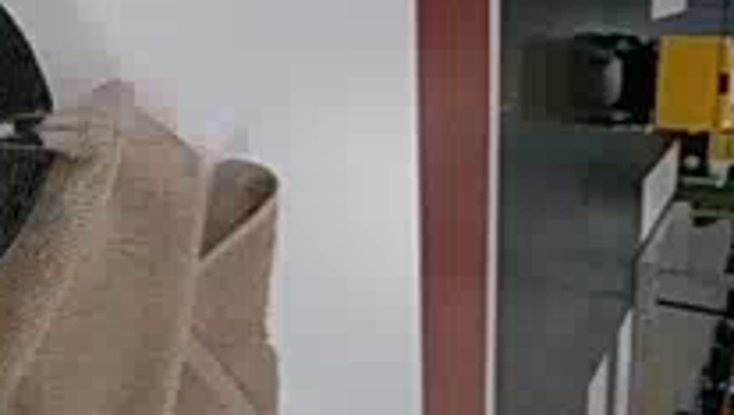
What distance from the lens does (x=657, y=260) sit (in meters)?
7.00

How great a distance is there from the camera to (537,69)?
364.0 cm

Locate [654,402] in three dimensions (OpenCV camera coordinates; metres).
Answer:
(2.653, 1.794, 7.579)

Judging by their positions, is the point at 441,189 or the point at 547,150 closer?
the point at 441,189

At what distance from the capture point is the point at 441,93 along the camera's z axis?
2679 mm

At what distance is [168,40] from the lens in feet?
1.21

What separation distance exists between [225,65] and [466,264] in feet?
8.92

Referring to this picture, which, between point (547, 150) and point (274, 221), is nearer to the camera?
point (274, 221)

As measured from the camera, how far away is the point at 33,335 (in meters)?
0.31

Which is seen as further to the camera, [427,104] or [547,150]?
[547,150]

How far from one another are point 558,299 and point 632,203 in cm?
208.1

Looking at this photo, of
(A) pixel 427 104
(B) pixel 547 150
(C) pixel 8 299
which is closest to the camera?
(C) pixel 8 299

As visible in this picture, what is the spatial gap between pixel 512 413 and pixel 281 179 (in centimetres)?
357.5

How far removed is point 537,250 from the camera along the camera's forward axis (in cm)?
393.1

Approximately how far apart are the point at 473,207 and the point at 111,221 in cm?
279.1

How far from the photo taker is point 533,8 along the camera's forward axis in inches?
138.17

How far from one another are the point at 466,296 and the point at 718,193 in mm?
6041

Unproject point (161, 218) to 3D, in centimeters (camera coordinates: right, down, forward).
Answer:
(-9.8, 0.5, 36.0)

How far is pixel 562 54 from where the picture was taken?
156.73 inches

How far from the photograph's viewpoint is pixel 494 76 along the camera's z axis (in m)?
3.13

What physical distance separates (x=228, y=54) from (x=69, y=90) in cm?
10.4

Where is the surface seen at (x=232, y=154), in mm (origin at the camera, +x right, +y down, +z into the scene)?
(-74, -30, 416)

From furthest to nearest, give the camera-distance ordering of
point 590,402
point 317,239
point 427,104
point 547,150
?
1. point 590,402
2. point 547,150
3. point 427,104
4. point 317,239
